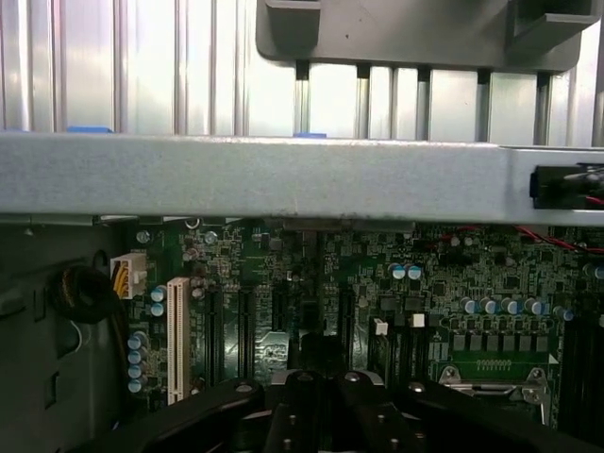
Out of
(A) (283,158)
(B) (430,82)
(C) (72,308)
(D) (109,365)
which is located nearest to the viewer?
(A) (283,158)

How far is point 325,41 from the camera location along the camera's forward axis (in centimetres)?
23.3

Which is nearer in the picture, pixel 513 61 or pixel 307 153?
pixel 307 153

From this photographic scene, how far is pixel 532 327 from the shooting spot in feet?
0.756

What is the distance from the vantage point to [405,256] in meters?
0.229

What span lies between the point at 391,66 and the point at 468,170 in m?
0.190

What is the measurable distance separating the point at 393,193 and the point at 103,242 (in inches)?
7.55

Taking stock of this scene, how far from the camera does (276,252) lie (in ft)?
0.750

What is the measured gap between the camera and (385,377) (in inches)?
9.05

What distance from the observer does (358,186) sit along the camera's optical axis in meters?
0.077

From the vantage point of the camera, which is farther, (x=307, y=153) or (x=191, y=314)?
(x=191, y=314)

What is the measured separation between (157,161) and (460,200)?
0.208 feet

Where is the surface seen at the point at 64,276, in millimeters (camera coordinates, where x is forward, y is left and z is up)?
(171, 110, -21)

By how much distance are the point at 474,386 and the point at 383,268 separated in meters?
0.095

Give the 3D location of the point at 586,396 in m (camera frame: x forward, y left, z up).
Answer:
(0.233, -0.181, -0.105)

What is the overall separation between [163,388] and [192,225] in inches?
4.12

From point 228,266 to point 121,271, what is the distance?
0.060 meters

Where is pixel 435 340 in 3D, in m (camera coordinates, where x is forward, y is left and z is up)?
(0.232, -0.084, -0.069)

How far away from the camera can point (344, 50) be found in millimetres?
234

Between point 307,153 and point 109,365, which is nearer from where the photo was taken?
point 307,153

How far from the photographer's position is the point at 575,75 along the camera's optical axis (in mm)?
244

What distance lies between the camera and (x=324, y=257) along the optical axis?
0.228 metres

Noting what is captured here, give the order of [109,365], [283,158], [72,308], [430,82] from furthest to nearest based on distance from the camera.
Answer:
1. [430,82]
2. [109,365]
3. [72,308]
4. [283,158]
